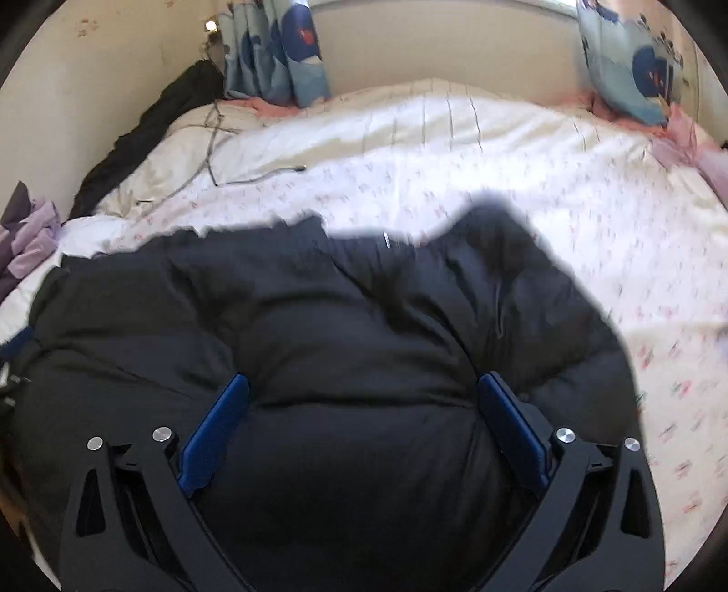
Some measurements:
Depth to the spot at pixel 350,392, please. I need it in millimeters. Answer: About 109 millimeters from the camera.
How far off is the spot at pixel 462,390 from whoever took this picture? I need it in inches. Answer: 4.4 inches.
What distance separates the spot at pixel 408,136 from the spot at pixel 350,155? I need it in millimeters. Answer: Just about 107 millimeters.
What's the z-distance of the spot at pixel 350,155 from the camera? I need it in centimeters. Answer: Somewhere near 42.8 centimeters.
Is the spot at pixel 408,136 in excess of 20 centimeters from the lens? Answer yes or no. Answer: yes
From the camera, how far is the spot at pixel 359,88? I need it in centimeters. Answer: Estimated at 68.2 centimeters.
